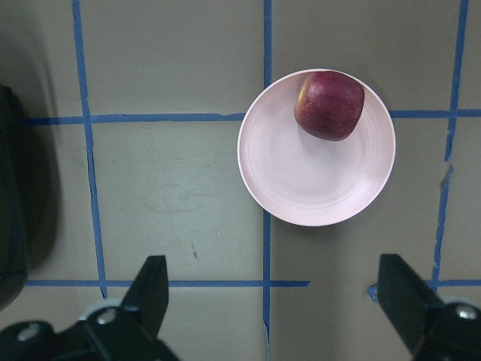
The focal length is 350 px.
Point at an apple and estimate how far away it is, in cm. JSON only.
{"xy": [329, 103], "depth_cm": 37.7}
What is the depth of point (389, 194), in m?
0.48
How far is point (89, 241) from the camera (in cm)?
50.1
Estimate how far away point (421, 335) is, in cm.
10.7
